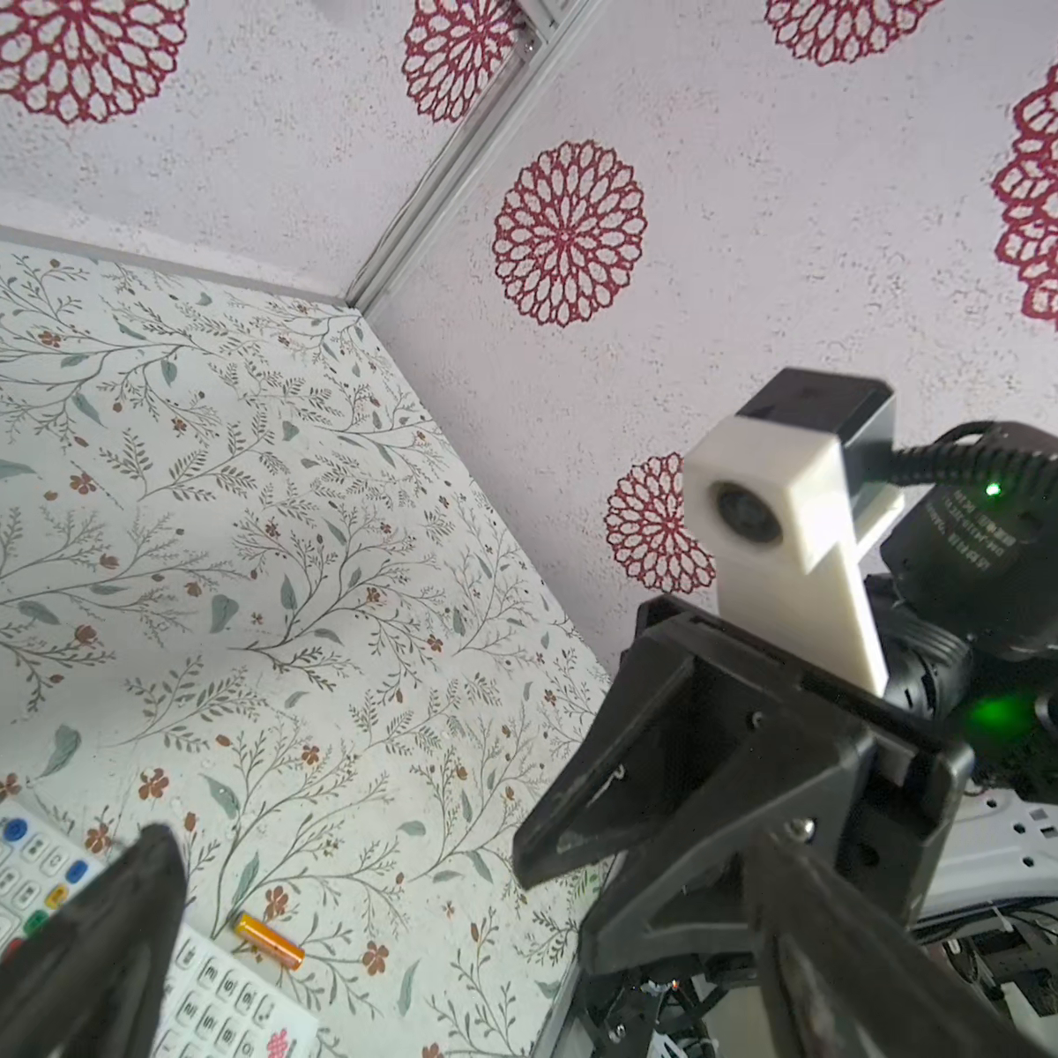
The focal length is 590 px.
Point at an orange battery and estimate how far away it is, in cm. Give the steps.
Pixel: (249, 927)
Opposite edges: (238, 921), (302, 964)
Size in pixels = sqrt((302 - 238)^2 + (964 - 921)^2) = 77 px
Actual size ≈ 4.2 cm
Distance = focal length * actual size / size in pixels = 590 * 4.2 / 77 = 32.2 cm
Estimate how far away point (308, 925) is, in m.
0.353
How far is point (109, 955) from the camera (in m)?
0.075
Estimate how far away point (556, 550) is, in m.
0.844
